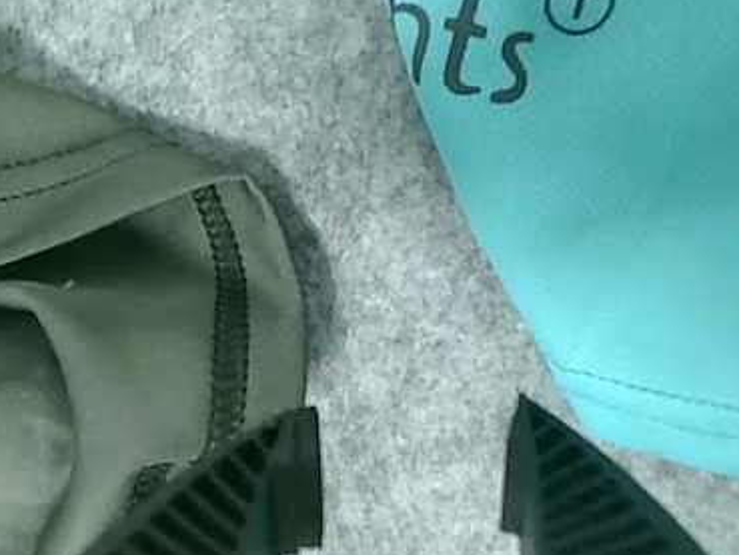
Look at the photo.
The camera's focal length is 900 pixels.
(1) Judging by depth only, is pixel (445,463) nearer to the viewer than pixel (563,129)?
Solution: No
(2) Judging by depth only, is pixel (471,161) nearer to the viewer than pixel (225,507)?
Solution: No
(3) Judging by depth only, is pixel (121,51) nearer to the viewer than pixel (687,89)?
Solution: No
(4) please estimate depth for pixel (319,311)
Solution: About 18.9cm
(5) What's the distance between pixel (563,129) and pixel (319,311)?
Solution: About 6.6cm
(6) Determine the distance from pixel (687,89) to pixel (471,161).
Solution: About 3.7cm
